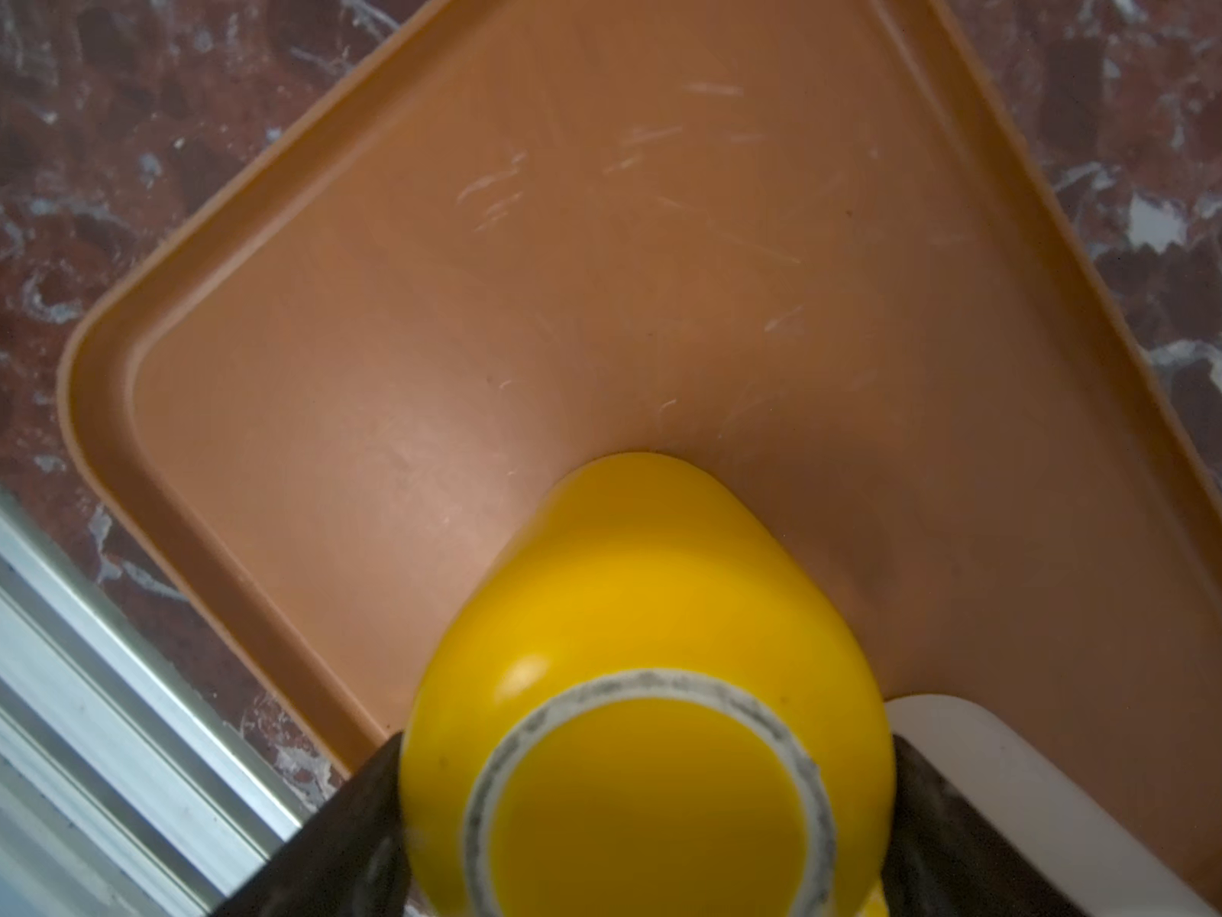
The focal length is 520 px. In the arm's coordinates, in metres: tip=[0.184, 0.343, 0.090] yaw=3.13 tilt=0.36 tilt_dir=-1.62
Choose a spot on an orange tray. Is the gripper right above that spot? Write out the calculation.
Orange tray: pixel (700, 231)
Where the gripper would land: (629, 596)
Offset right in the image: about 0.022 m
Offset up in the image: about 0.108 m
Image right, in the arm's axes = (cos(yaw), sin(yaw)) = (cos(3.13), sin(3.13)) = (-1.000, 0.012)
Image up, in the arm's axes = (-sin(yaw), cos(yaw)) = (-0.012, -1.000)
Move = offset right * image right + offset up * image up = 0.022 * (-1.000, 0.012) + 0.108 * (-0.012, -1.000) = (-0.023, -0.108) m
Target = tip + move = (0.184, 0.343) + (-0.023, -0.108) = (0.161, 0.235) m
Distance to move = sqrt((-0.023)^2 + (-0.108)^2) = 0.110 m
Lined up (within 0.02 m)? 0.110 >= 0.02, so no
